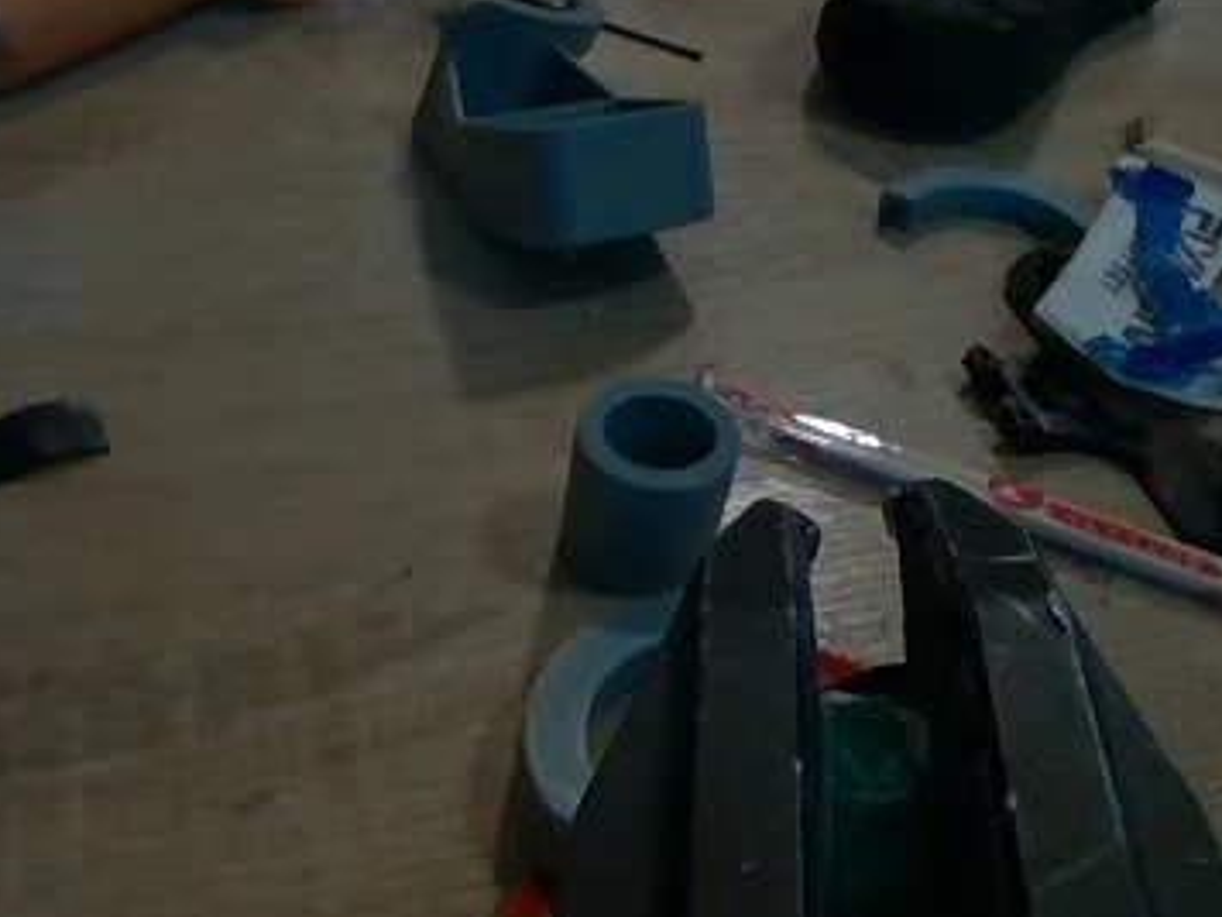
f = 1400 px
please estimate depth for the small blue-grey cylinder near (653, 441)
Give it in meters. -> Estimated at 0.244 m.
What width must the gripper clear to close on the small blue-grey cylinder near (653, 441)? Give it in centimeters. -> Somewhere near 2.6 cm.
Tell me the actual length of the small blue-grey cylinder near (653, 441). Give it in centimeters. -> It's 3.6 cm long.
